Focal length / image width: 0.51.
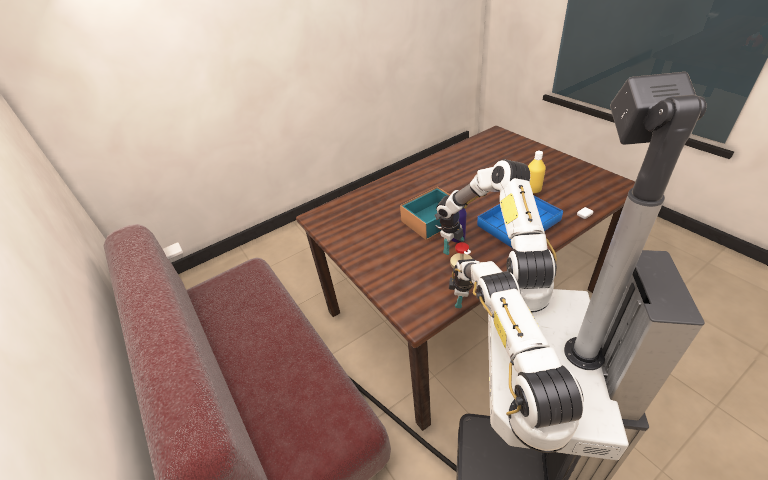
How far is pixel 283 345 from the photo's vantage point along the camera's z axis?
1961 mm

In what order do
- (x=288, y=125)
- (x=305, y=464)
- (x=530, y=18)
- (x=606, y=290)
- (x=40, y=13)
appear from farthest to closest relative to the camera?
(x=530, y=18), (x=288, y=125), (x=40, y=13), (x=305, y=464), (x=606, y=290)

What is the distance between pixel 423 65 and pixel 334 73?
80.7 cm

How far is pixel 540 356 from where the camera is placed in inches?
31.41

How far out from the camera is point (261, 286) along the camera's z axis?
2.28 metres

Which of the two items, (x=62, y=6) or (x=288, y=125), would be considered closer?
(x=62, y=6)

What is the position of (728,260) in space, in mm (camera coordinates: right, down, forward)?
(2109, 125, 2459)

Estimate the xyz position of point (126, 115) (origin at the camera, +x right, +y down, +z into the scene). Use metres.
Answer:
(-1.426, -0.690, 2.225)

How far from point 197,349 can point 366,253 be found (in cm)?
73.7

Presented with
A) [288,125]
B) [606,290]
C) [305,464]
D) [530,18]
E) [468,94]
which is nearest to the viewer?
[606,290]

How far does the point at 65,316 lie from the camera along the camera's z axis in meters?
1.30

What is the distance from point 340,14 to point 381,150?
108.3 centimetres

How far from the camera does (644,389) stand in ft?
2.82

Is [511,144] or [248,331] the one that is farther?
[511,144]

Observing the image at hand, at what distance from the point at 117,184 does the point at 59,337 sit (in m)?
1.47

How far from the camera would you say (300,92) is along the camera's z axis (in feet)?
8.97

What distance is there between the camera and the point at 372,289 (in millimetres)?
1562

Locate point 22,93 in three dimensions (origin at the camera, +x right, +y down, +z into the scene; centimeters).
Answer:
(-174.3, -70.6, 193.7)

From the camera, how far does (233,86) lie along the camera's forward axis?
2.47 metres

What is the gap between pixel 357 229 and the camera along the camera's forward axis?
6.080 feet

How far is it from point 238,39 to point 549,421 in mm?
2497

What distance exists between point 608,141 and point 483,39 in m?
1.37

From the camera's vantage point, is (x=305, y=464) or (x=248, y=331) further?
(x=248, y=331)
